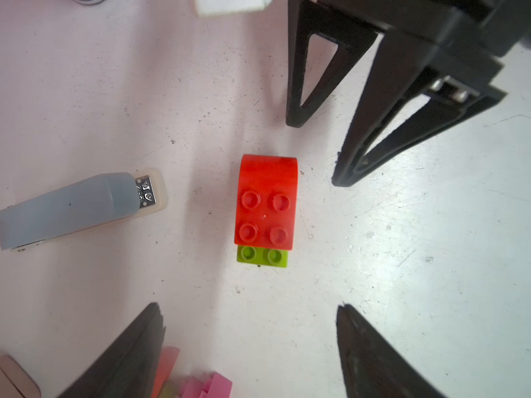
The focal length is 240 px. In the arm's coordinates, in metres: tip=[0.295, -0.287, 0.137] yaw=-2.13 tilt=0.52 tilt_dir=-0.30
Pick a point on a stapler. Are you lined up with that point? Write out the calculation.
Stapler: at (80, 209)
Spot straight below the gripper: (266, 246)
Offset right in the picture ≈ -0.135 m
Offset up in the picture ≈ 0.036 m
Picture right, in the arm's axes = (cos(yaw), sin(yaw)) = (cos(-2.13), sin(-2.13)) = (-0.531, -0.848)
Picture up, in the arm's axes = (-sin(yaw), cos(yaw)) = (0.848, -0.531)
Move = offset right · picture right + offset up · picture up = -0.135 · (-0.531, -0.848) + 0.036 · (0.848, -0.531) = (0.102, 0.095) m
Goal = tip + move = (0.295, -0.287) + (0.102, 0.095) = (0.397, -0.192) m
Length of the move = √(0.102² + 0.095²) = 0.139 m
Lined up (within 0.02 m)? 0.139 ≥ 0.02, so no
